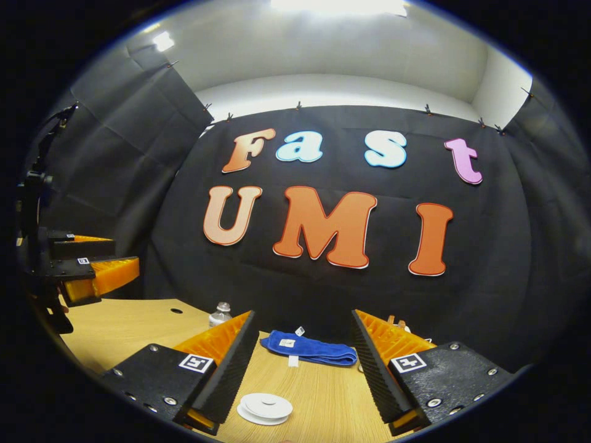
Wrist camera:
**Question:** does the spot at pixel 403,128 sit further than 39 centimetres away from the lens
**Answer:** yes

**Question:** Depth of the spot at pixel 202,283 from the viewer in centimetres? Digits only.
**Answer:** 77.5

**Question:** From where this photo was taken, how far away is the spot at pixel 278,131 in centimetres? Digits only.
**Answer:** 103.2

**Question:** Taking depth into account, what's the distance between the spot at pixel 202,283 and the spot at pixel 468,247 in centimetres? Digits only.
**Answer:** 109.3

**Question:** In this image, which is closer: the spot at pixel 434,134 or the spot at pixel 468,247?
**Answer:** spot at pixel 468,247

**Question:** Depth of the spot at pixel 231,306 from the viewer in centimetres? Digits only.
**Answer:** 71.4

